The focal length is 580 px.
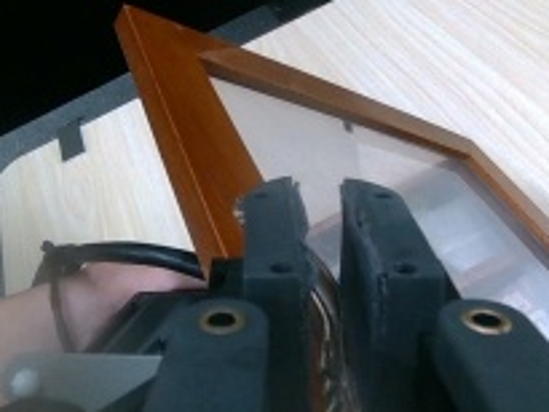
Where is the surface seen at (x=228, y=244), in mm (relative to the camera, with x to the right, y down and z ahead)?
(-10, 9, 131)

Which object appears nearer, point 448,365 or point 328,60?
point 448,365

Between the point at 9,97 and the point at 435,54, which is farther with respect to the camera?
the point at 9,97

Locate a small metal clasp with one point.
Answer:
(341, 399)

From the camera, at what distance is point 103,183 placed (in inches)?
18.07

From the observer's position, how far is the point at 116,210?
43.6 centimetres

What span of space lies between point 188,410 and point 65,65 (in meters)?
1.173

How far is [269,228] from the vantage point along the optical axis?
0.094 metres

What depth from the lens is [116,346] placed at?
0.167m

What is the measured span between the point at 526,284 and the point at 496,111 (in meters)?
0.166

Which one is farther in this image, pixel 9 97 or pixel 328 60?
pixel 9 97

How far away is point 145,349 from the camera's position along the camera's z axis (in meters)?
0.149

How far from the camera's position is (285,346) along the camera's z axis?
82 millimetres

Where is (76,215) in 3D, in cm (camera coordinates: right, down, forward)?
(-15.2, 0.7, 44.4)

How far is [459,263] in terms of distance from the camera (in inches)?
10.35

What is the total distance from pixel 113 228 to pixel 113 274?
22.0cm

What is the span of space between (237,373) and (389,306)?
2.6cm

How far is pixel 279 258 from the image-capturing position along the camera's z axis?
0.085m
